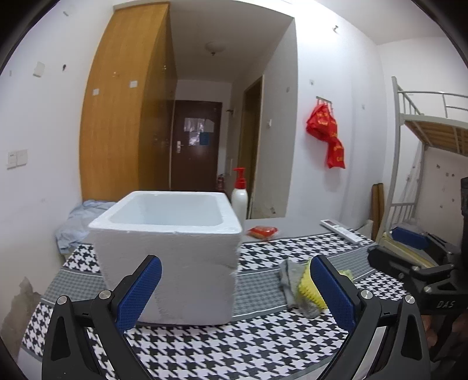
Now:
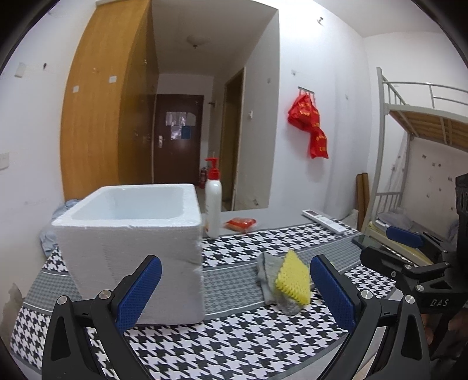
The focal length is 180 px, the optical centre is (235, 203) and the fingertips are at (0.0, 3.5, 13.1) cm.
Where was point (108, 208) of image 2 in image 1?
[140, 212]
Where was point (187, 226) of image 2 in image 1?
[230, 233]
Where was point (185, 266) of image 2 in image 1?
[223, 270]
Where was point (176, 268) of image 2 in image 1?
[215, 272]
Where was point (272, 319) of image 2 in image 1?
[294, 321]
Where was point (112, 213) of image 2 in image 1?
[143, 217]
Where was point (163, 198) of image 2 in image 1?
[198, 205]
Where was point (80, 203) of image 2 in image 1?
[113, 205]
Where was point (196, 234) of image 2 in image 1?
[237, 241]
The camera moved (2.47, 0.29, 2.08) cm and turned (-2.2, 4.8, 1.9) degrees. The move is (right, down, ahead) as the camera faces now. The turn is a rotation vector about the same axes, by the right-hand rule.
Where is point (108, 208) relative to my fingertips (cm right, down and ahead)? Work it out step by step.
Match in image 1: (140, 212)
Lens distortion: too large to triangulate
Depth ≈ 25.6 cm
Right of the camera ≈ -21.9 cm
Down from the camera ≈ 0.9 cm
From the fingertips = (right, down, depth) − fingertips = (-21.9, 0.9, 25.6) − (0.0, 3.5, 13.1) = (-21.9, -2.6, 12.5) cm
If I closed now, would that point be between the fingertips? no
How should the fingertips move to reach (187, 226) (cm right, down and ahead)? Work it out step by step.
Match in image 1: (230, 233)
Lens distortion: small
With the camera's turn undone = (230, 233) rotated by (2.2, -4.8, -1.9) degrees = (216, 226)
Disparity in x = 216 − 187 = 29 px
Pixels from centre = 216 − 235 = -19 px
Depth = (focal length × move right − pixels from centre × move ahead) / disparity = (180 × 2.47 − (-19) × 2.08) / 29 = (444.6 − (-39.52)) / 29 = 484.12 / 29 = 16.7 cm
Right of the camera ≈ -4.6 cm
Down from the camera ≈ 2.2 cm
From the fingertips = (right, down, depth) − fingertips = (-4.6, 2.2, 16.7) − (0.0, 3.5, 13.1) = (-4.6, -1.3, 3.6) cm
If I closed now, would that point be between the fingertips? no
